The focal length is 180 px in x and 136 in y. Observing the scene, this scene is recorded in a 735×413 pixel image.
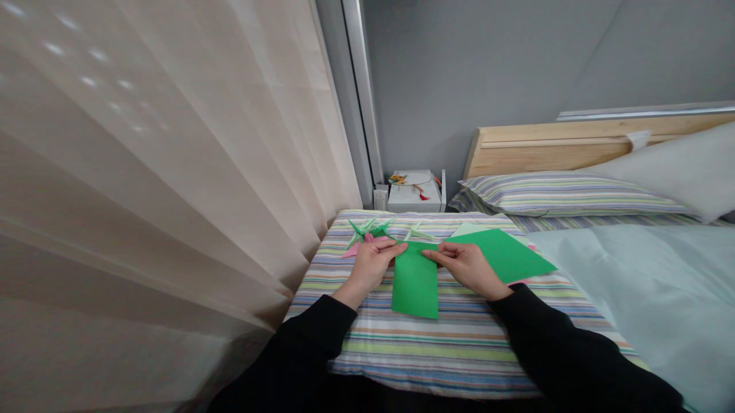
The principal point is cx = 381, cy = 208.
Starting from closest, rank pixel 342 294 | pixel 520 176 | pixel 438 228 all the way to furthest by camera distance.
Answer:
1. pixel 342 294
2. pixel 438 228
3. pixel 520 176

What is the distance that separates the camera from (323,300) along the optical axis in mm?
286

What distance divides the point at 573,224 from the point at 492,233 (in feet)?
2.058

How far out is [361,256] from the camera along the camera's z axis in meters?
0.305

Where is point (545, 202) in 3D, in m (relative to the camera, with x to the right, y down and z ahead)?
(0.638, -0.033, 0.709)

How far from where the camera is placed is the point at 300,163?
0.366 meters

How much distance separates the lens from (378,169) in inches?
38.13

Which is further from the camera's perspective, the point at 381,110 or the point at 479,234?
the point at 381,110

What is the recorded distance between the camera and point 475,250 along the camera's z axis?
11.32 inches

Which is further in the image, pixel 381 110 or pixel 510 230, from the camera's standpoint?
pixel 381 110

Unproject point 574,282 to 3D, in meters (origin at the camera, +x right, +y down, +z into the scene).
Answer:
(0.455, 0.233, 0.429)

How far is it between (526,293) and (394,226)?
1.000ft

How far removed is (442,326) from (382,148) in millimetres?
1186

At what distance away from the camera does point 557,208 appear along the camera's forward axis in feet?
2.400

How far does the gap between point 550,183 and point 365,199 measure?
0.818m

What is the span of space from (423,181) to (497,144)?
1.552 feet

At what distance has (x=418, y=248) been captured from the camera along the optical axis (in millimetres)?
320

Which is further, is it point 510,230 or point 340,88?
point 340,88

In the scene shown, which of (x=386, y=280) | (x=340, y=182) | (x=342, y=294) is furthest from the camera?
(x=340, y=182)

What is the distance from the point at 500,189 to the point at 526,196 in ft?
0.321

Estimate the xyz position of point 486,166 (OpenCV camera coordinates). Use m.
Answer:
(0.618, -0.329, 1.074)

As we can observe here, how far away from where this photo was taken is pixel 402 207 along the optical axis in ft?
2.756

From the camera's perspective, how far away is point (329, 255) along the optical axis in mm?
427
